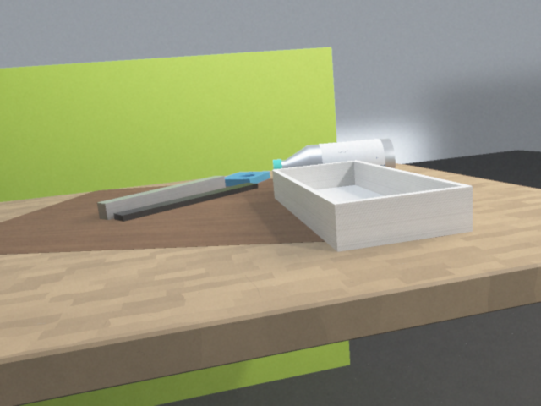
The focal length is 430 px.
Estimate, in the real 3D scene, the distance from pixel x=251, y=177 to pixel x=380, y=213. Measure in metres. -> 0.41 m.
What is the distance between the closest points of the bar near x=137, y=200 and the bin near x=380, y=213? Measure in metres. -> 0.14 m.
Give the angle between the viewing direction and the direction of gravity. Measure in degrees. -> 78°.
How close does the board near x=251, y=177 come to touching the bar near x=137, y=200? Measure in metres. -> 0.02 m.
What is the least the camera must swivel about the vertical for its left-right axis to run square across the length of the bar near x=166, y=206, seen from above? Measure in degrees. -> 46°.
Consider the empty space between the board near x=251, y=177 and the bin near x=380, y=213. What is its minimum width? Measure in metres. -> 0.13 m.
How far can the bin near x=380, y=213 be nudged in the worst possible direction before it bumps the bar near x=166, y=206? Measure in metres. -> 0.09 m.
